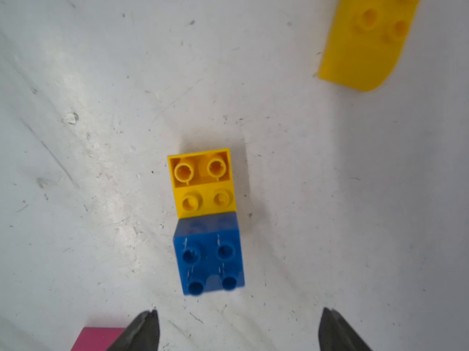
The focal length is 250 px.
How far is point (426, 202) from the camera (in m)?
0.169
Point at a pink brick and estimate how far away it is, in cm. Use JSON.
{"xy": [94, 339], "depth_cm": 16.0}
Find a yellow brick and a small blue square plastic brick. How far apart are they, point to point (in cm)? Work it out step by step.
Yellow brick: at (201, 171), depth ≈ 12.8 cm
Small blue square plastic brick: at (206, 236), depth ≈ 11.4 cm
Offset in the image plane ≈ 2.9 cm
Depth offset = 12.8 - 11.4 = 1.4 cm
Distance = √(offset in the image plane² + depth offset²) = √(2.9² + 1.4²) = 3.2 cm
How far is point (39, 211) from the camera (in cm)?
13.8
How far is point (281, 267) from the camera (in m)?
0.170
